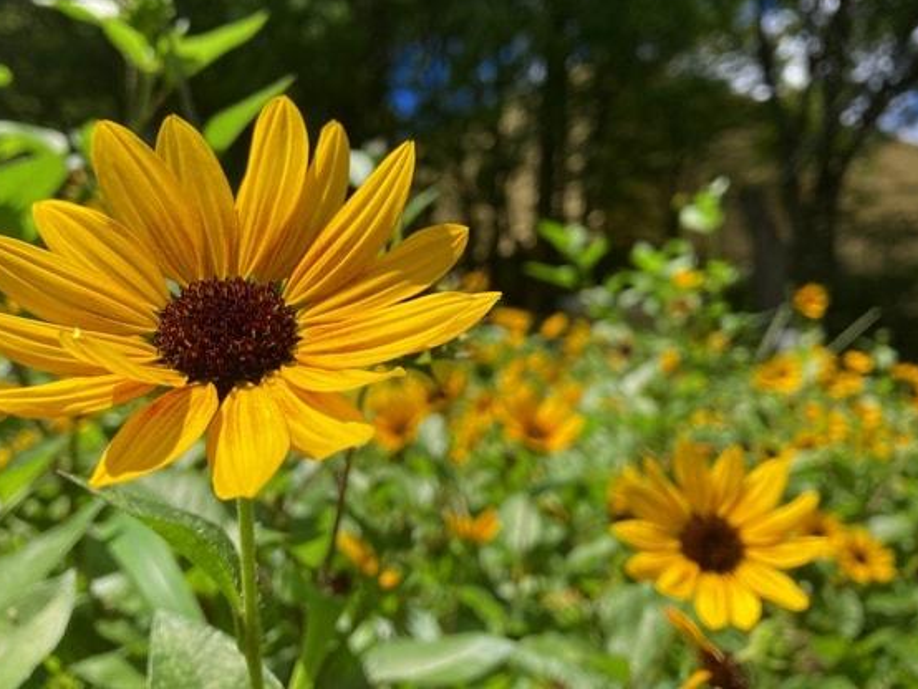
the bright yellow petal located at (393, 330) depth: 8 inches.
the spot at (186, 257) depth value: 9 inches.
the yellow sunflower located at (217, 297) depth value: 9 inches.
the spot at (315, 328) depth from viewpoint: 9 inches.
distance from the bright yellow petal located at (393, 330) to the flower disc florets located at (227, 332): 1 inch.
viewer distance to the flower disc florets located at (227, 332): 9 inches.
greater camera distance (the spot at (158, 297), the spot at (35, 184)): The spot at (35, 184).
